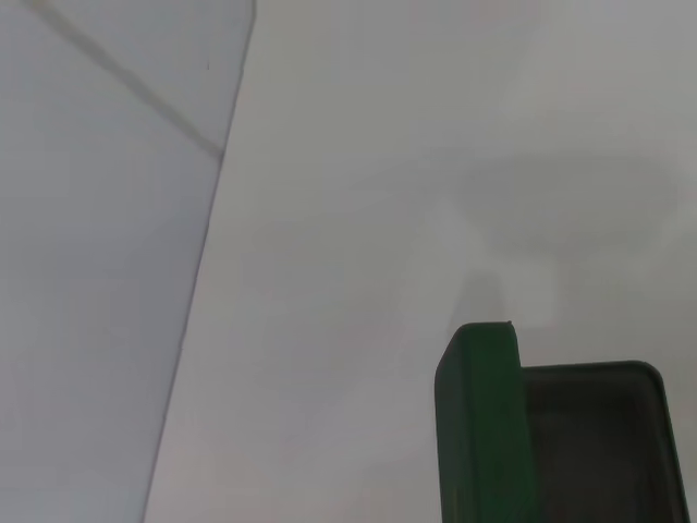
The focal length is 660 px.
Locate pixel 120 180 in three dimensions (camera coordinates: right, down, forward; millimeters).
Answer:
(-131, -50, 395)

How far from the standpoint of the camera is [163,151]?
1.399 ft

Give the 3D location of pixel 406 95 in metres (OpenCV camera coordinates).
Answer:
(0.044, -0.113, 0.443)

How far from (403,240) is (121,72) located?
7.68 inches

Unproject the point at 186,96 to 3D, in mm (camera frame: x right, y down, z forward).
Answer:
(-103, -112, 445)

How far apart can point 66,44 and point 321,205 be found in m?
0.177

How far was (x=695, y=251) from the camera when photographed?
318 mm

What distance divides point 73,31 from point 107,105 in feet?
0.139

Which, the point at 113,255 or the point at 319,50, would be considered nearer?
the point at 113,255

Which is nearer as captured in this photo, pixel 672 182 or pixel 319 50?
pixel 672 182

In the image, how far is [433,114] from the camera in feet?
1.401

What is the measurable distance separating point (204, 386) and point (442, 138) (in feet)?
0.727

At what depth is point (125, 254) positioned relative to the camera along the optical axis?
398mm

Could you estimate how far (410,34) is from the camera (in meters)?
0.460

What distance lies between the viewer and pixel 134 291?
0.404m

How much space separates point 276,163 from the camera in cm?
47.3

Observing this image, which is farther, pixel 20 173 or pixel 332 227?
pixel 332 227

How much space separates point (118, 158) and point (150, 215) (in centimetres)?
4.1

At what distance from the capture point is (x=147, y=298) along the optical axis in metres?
0.413

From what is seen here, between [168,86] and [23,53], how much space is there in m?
0.104

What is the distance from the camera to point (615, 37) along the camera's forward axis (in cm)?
38.5
